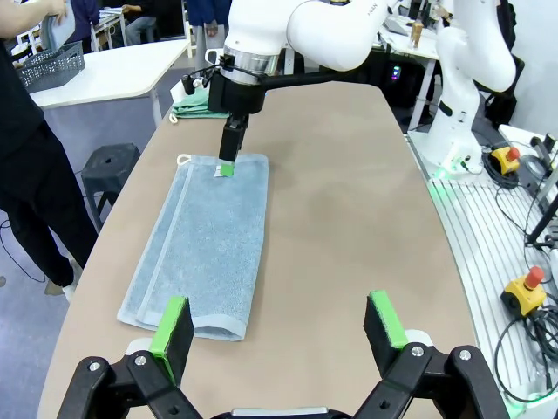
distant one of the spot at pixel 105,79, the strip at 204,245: the spot at pixel 105,79
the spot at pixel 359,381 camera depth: 0.34 m
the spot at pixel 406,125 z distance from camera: 2.21 m
